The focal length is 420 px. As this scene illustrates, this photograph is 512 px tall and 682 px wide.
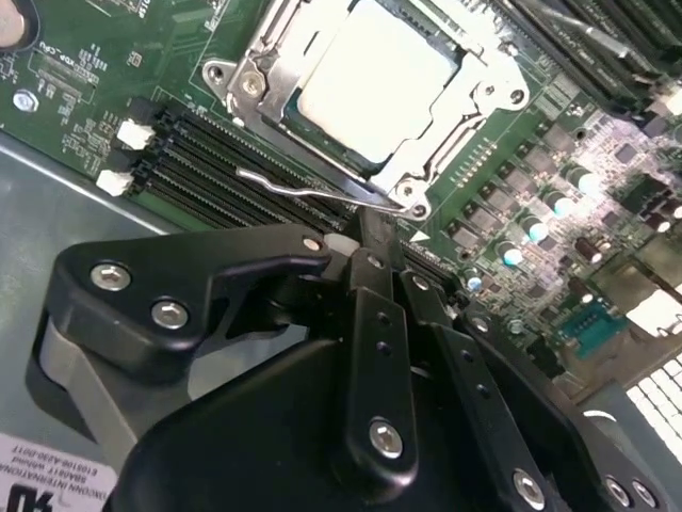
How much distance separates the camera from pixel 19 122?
0.16 metres

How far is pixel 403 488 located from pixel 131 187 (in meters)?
0.14

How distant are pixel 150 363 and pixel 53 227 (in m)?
0.13

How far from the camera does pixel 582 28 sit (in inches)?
5.70

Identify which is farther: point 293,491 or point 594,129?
point 594,129

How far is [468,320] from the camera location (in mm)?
120

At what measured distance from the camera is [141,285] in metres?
0.07

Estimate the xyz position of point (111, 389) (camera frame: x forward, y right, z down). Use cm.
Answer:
(6.7, -3.7, 2.2)

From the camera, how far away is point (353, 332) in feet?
0.28

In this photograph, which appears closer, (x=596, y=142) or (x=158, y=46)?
(x=158, y=46)

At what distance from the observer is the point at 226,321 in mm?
100

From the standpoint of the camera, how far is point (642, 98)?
148mm

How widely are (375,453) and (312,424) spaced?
0.043 feet

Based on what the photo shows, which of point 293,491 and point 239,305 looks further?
point 239,305

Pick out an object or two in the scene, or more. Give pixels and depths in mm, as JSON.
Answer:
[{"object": "socket", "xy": [373, 96], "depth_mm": 148}, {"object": "board", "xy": [85, 65], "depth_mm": 147}]

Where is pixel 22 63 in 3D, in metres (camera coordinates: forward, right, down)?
(0.146, -0.111, -0.066)

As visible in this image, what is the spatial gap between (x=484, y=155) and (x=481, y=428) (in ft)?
0.40

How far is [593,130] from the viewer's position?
165mm
